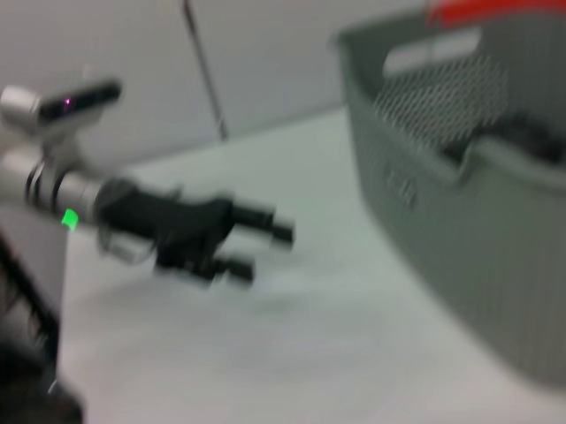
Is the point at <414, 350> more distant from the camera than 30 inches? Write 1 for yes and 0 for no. 0
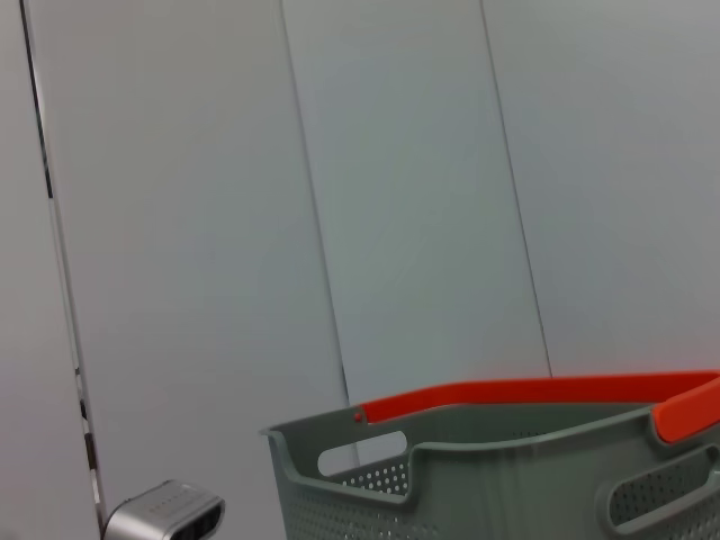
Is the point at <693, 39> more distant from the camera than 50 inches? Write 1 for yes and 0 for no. 0
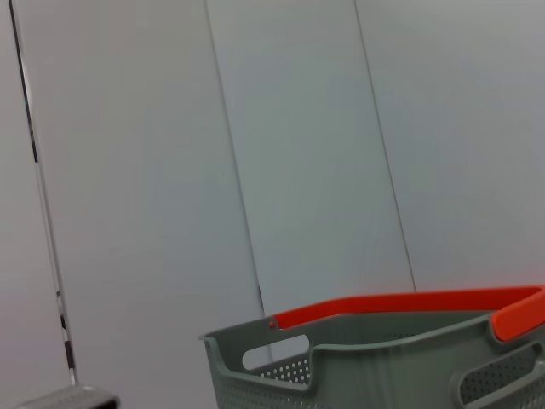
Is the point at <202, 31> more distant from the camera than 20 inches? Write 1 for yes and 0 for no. 1
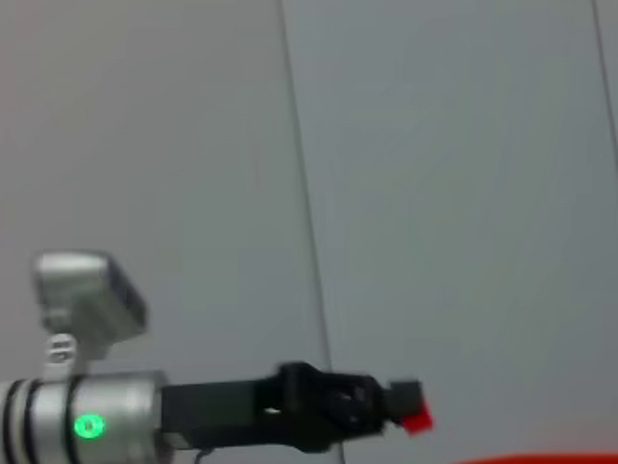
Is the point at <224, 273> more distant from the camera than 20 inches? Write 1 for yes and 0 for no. 1
